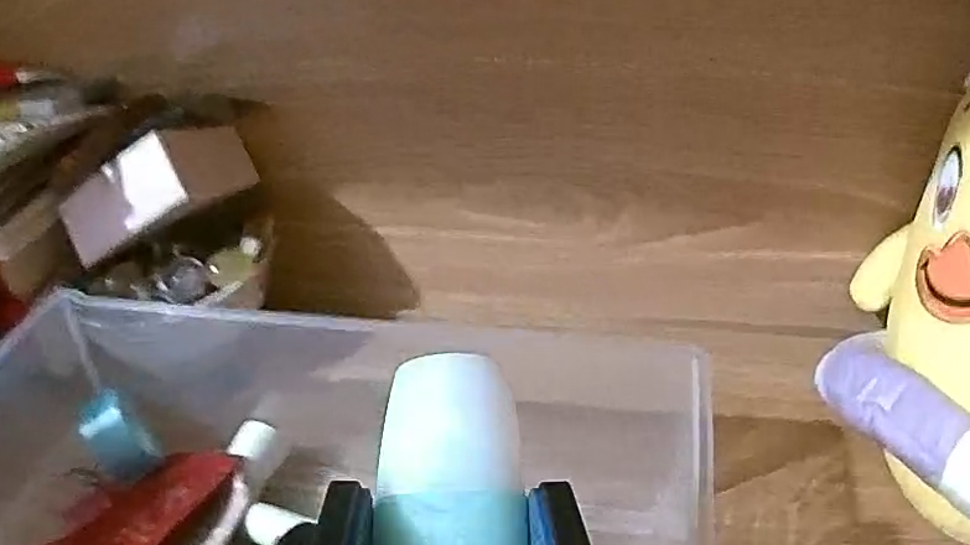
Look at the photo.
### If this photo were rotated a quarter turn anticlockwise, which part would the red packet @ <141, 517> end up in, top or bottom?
Bottom.

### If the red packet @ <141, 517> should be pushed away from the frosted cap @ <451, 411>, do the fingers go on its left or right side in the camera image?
Right.

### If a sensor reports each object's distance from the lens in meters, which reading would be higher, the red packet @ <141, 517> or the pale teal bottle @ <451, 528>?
The red packet.

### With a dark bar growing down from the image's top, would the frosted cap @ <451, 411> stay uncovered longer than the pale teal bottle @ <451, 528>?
No.

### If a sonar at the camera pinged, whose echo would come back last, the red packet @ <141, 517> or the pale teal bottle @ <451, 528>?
The red packet.

